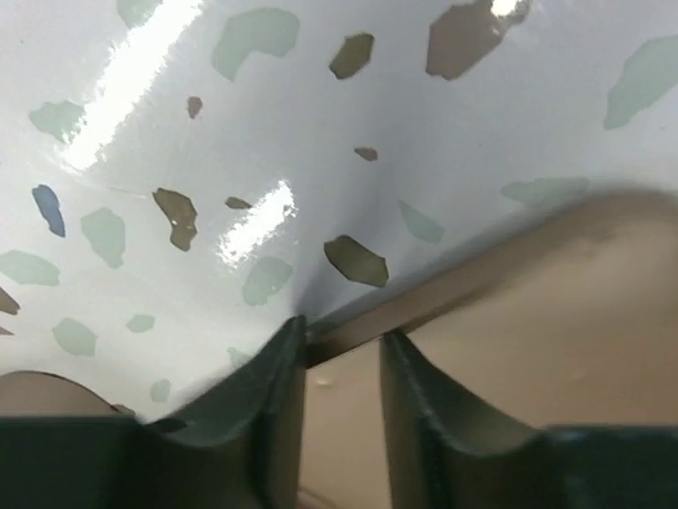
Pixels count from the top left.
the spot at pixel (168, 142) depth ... 4.6 in.
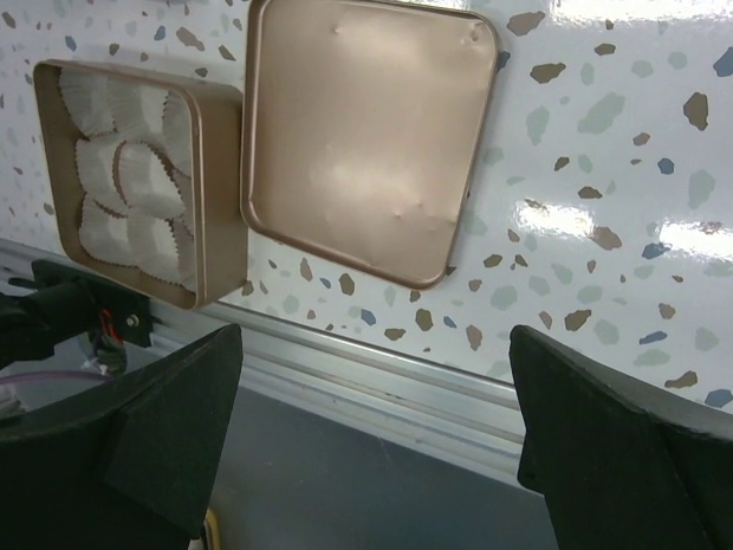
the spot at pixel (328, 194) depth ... 14.3 in.
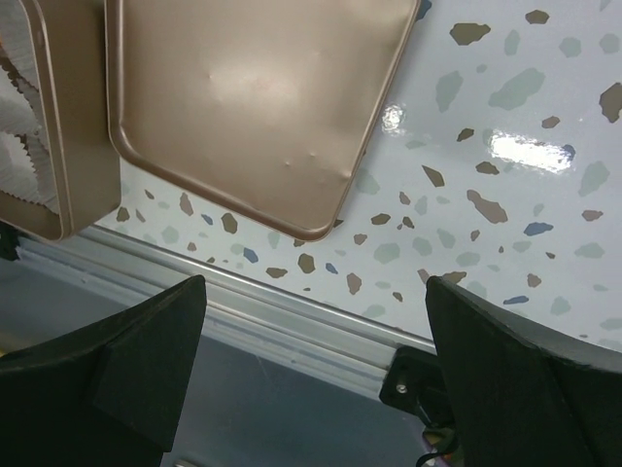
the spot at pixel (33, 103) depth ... 10.8 in.
